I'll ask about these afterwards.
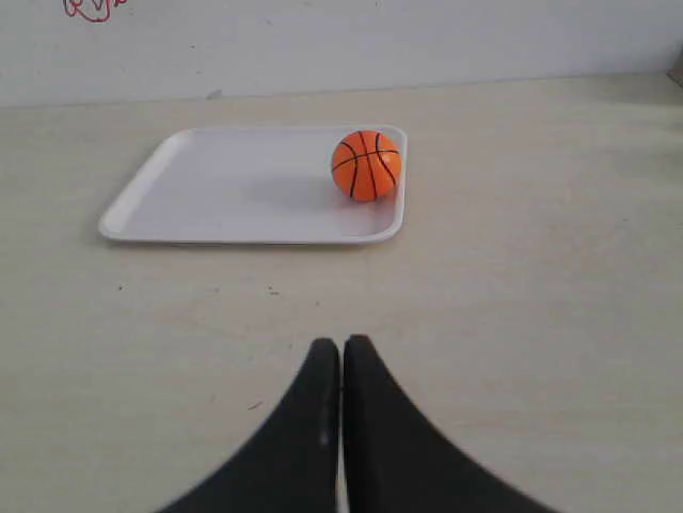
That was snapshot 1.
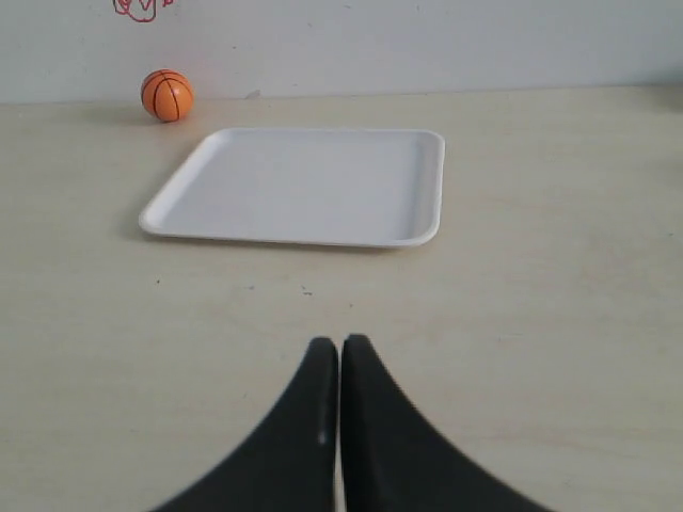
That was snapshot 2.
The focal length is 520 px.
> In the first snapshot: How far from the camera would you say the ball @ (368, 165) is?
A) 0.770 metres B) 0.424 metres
B
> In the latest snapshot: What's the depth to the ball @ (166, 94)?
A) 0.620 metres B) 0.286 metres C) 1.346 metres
A
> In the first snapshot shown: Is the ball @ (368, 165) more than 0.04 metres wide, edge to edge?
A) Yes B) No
A
